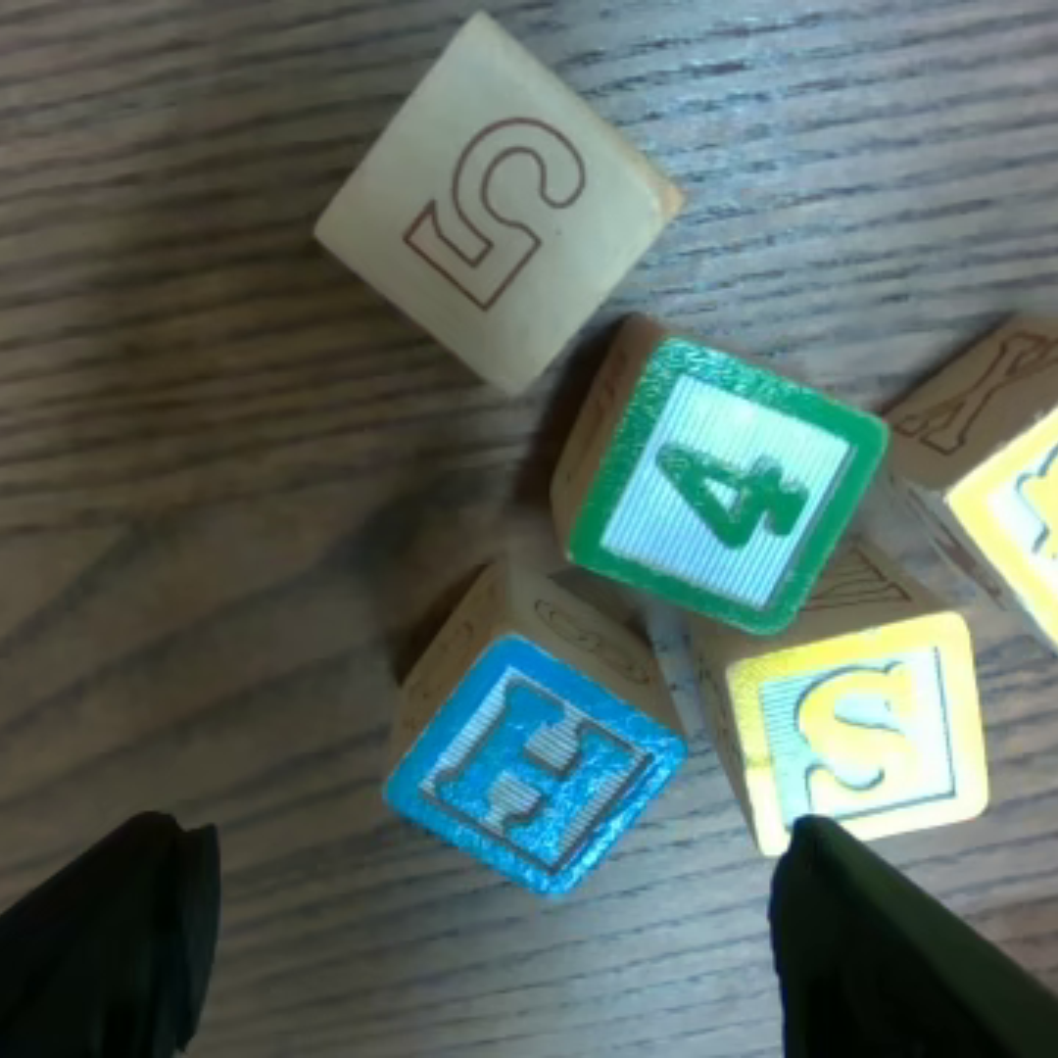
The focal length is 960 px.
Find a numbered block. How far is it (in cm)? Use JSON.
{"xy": [495, 218], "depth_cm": 10.4}
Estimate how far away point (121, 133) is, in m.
0.132
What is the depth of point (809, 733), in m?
0.121
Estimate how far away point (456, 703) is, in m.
0.122
